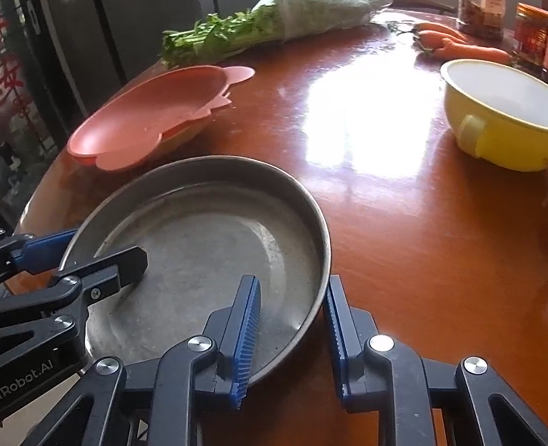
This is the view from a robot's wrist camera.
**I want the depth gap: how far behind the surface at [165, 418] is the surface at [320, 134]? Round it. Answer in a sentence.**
Compared with the surface at [165, 418], the surface at [320, 134] is farther from the lens by 16 cm.

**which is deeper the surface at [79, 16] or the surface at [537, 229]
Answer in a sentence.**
In terms of distance to the camera, between the surface at [79, 16] and the surface at [537, 229] the larger belongs to the surface at [79, 16].

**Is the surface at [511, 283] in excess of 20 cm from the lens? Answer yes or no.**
no

